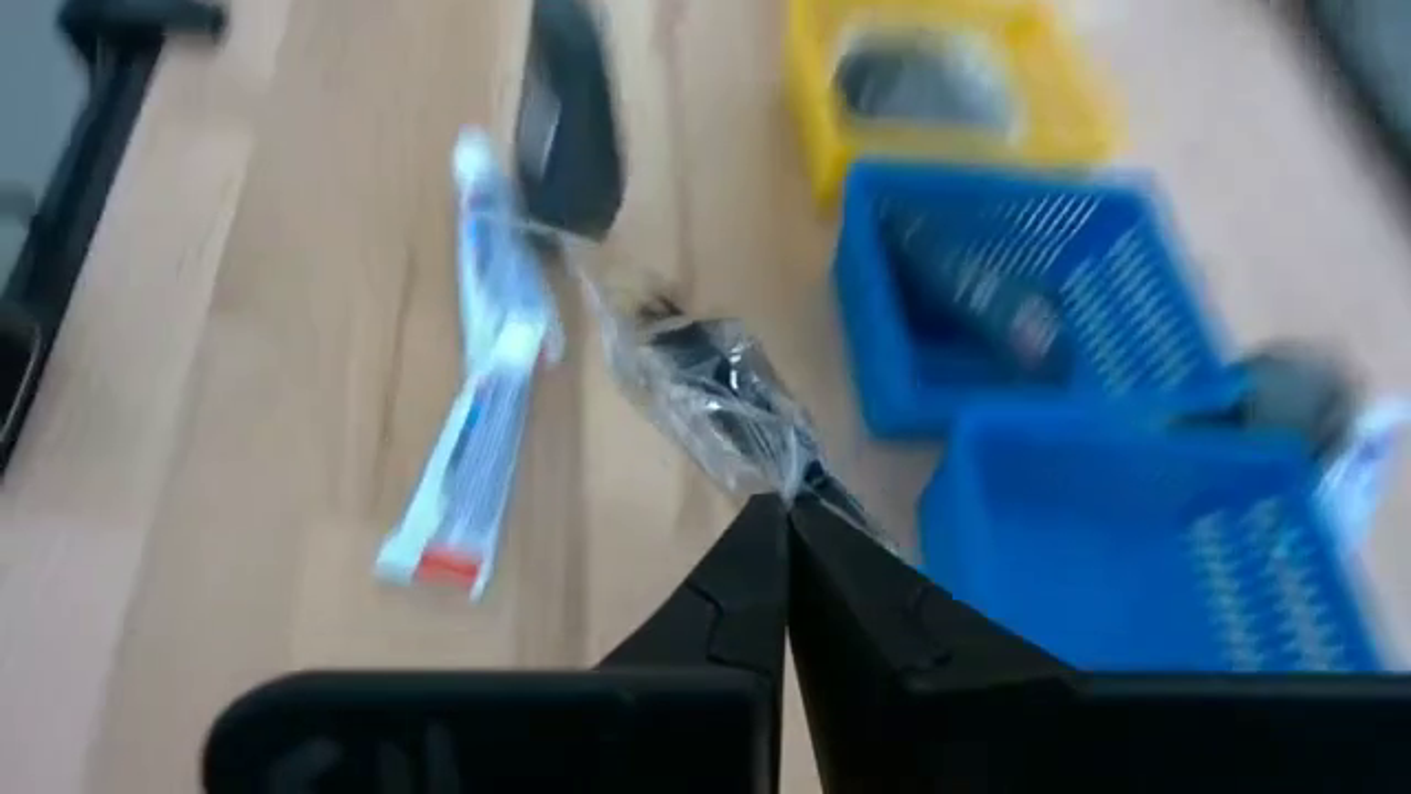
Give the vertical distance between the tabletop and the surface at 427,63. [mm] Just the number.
0
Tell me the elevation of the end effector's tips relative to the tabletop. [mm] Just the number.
155
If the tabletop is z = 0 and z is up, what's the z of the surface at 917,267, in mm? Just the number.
50
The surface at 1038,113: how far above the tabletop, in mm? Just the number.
29
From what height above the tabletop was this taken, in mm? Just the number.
256
